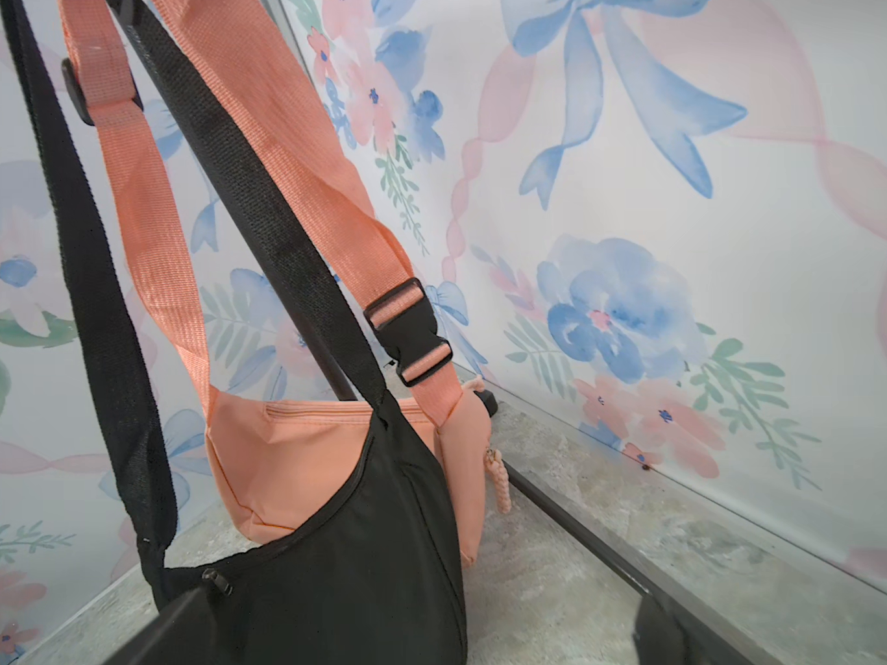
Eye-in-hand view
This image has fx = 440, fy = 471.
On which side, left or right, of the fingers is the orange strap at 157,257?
Left, judging by the image.

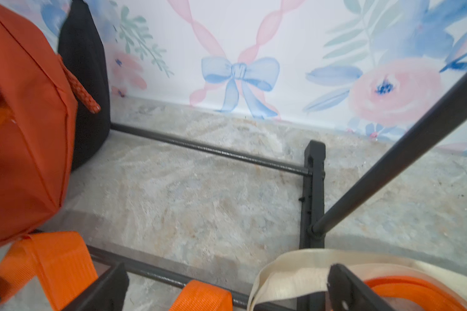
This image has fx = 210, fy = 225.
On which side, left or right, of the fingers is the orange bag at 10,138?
Left, judging by the image.

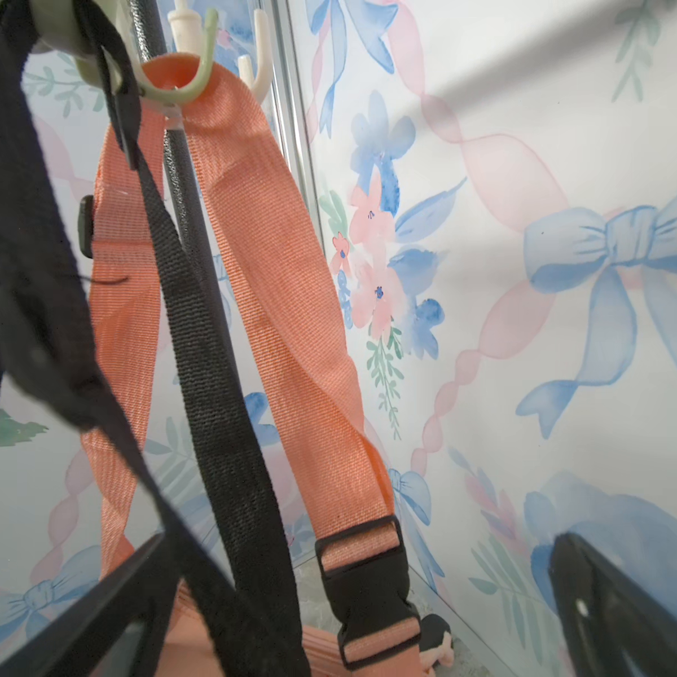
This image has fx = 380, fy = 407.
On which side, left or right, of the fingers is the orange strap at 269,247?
Left, judging by the image.

